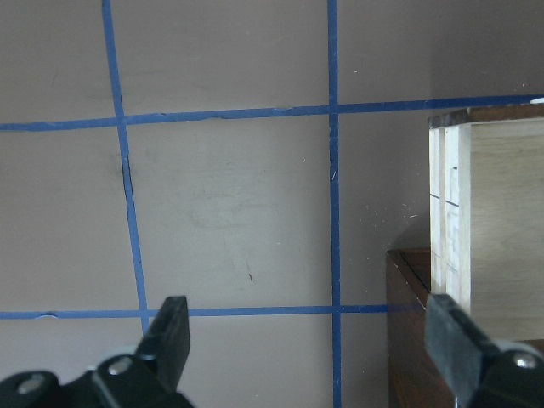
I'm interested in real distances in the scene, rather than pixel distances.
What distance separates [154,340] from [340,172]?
353 millimetres

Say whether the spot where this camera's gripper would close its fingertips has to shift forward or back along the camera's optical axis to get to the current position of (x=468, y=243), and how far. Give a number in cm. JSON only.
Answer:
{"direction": "forward", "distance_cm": 11.4}

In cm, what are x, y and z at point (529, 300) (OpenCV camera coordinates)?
(21.1, 8.2, 33.4)

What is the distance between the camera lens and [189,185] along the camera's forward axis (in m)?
0.453

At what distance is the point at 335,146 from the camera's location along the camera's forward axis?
437 millimetres

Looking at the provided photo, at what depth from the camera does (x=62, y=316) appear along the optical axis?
1.623 ft

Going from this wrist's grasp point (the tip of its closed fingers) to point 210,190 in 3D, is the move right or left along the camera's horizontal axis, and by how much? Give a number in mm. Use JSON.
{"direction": "left", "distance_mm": 89}

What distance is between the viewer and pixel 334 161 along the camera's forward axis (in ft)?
1.445

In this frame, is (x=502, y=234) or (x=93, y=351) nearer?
(x=502, y=234)

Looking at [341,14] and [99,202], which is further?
[99,202]

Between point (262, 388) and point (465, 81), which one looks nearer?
point (465, 81)

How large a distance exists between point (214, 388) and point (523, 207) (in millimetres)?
408

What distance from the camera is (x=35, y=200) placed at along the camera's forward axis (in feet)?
1.526

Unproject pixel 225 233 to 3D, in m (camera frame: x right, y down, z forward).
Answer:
(-0.062, 0.035, 0.463)

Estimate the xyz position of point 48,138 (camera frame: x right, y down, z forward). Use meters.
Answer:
(-0.261, -0.073, 0.450)

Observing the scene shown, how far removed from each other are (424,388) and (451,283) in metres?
0.115

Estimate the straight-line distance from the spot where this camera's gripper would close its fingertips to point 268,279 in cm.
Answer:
31.8

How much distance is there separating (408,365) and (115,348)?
0.351 m

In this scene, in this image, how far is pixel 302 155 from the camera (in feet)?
1.446

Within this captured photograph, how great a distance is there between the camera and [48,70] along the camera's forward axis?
43.5 centimetres

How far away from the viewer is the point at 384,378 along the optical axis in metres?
0.492

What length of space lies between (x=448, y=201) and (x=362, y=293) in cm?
21.1

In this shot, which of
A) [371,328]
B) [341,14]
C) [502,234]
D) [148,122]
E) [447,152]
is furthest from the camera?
[371,328]

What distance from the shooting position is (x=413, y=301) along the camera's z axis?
35.4cm

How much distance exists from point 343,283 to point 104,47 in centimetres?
37.4

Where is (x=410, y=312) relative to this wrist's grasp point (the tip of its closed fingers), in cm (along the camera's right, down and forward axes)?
(11.0, 6.3, 20.9)

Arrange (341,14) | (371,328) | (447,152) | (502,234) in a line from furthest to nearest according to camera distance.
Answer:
(371,328)
(341,14)
(502,234)
(447,152)
